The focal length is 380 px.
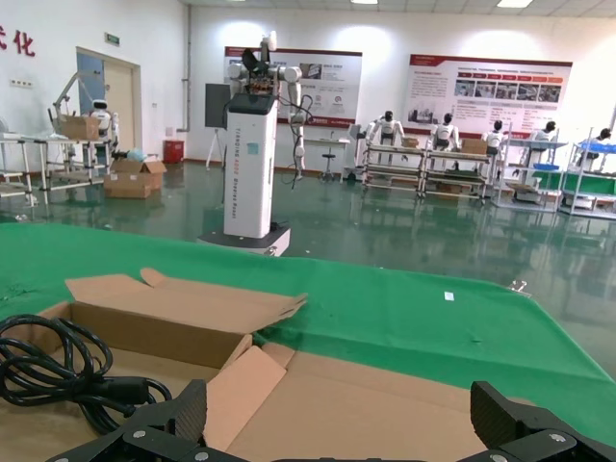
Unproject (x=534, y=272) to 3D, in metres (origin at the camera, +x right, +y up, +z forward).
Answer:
(1.941, -0.342, 3.232)

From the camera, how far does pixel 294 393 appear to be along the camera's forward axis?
40.4 cm

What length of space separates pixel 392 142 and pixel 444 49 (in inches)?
69.61

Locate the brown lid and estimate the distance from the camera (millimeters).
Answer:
(385, 405), 402 millimeters

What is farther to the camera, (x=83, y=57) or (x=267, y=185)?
(x=83, y=57)

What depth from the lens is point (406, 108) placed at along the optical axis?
641.5cm

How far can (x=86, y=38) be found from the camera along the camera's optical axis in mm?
5194

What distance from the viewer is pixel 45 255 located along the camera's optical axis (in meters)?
0.741

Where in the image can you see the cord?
(48, 370)

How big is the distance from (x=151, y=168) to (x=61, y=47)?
197.5cm

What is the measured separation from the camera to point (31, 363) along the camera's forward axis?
357mm

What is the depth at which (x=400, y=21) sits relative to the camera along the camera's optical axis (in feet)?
20.097

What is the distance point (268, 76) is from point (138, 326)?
7.724 feet

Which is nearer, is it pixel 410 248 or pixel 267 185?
pixel 267 185

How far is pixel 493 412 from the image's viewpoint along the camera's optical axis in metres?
0.134

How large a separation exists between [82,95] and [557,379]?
20.600 ft

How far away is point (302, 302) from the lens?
0.565 m

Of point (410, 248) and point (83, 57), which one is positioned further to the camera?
point (83, 57)

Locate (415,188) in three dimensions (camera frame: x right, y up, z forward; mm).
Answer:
(1718, 737, 6158)
